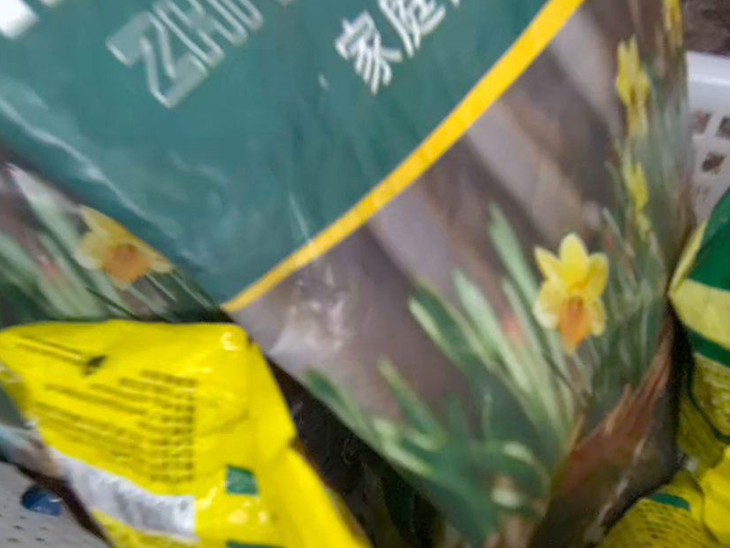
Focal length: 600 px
Input: Depth comparison between the surface at column 417, row 401 and the surface at column 535, row 80: which is farther? Reply in plain English.
Output: Out of the surface at column 417, row 401 and the surface at column 535, row 80, the one further from the camera is the surface at column 535, row 80.
Input: Depth comparison between the surface at column 669, row 517 and the surface at column 24, row 128: which is farther? Reply in plain English.
Output: Out of the surface at column 669, row 517 and the surface at column 24, row 128, the one further from the camera is the surface at column 669, row 517.
Input: Depth comparison between the surface at column 565, row 271 and the surface at column 210, row 224: which is farther? Reply in plain English.
Output: Out of the surface at column 565, row 271 and the surface at column 210, row 224, the one further from the camera is the surface at column 565, row 271.
